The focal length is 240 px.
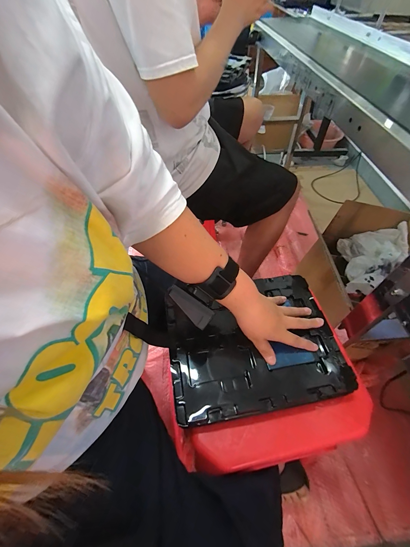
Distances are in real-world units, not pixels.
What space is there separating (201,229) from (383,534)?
0.89 m

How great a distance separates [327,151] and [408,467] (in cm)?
166.6

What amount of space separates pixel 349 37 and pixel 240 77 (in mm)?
339

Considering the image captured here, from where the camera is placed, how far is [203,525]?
282mm

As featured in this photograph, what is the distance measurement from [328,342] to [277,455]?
18.7 cm

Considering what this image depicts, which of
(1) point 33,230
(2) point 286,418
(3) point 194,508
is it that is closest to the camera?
(1) point 33,230

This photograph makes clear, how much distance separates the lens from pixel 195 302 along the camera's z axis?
0.32m

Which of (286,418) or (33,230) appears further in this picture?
(286,418)

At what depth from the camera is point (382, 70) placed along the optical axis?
2.132 feet

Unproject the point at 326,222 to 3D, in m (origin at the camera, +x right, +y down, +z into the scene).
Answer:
(0.735, -0.312, 1.470)

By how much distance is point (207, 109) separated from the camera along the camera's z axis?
0.61 m

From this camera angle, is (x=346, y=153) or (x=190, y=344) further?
(x=346, y=153)

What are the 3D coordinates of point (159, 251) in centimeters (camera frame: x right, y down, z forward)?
(-5.4, -2.6, 28.5)

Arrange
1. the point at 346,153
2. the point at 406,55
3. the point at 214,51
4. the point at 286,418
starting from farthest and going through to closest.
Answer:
the point at 346,153 > the point at 406,55 > the point at 214,51 > the point at 286,418

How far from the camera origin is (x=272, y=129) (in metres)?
1.57

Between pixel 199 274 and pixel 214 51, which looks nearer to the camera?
pixel 199 274

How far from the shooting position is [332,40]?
2.672 feet

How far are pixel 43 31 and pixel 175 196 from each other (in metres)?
0.17

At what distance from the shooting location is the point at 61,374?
0.586 ft

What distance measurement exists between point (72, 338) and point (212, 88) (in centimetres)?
47.6

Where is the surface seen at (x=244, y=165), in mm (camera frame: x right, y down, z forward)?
(106, -288, 644)

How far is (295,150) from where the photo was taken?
1671 millimetres

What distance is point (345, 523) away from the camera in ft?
2.03
